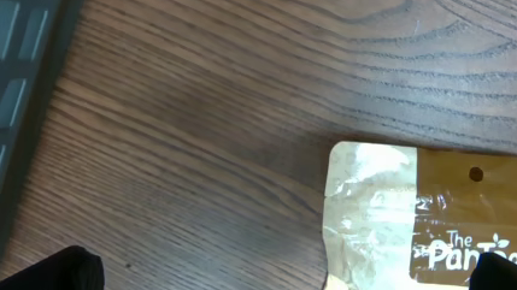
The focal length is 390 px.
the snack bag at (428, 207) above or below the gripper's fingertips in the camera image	Above
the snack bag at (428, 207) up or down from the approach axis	Down
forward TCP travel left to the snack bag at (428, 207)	3.3 inches
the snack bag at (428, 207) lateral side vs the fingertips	Right
